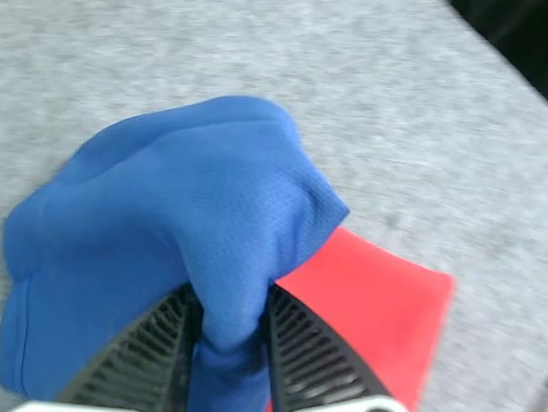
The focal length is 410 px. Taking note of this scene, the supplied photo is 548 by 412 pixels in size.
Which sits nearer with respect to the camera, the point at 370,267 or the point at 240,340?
the point at 240,340

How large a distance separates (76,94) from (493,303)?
30.1 cm

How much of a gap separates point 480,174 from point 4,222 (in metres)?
0.312

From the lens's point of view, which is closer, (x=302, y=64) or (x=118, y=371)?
(x=118, y=371)

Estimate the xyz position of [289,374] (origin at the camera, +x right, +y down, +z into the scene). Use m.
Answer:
(0.003, 0.036, 0.089)

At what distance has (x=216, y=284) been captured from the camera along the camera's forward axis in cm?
11.8

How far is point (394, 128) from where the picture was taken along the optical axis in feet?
0.989

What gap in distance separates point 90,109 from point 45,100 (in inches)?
1.04

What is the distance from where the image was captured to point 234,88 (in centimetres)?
28.2

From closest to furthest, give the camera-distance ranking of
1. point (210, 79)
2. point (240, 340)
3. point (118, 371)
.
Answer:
point (118, 371) < point (240, 340) < point (210, 79)

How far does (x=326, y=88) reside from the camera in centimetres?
29.8

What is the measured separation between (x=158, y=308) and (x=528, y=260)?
0.279 metres

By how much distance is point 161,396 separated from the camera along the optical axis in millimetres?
82

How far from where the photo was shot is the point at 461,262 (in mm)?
283

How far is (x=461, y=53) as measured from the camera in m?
0.335

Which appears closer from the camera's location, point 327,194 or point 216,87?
point 327,194

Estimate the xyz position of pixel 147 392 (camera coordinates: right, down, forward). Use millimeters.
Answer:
(-25, 37, 83)

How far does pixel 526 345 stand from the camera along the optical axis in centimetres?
27.5

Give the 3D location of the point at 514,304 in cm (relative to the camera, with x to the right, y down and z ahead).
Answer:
(16.1, 6.6, 28.2)

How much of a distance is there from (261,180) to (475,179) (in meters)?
0.235

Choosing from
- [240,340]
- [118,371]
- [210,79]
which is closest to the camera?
[118,371]

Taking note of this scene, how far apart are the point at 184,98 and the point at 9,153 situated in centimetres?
10.8

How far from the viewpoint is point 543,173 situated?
31.9cm
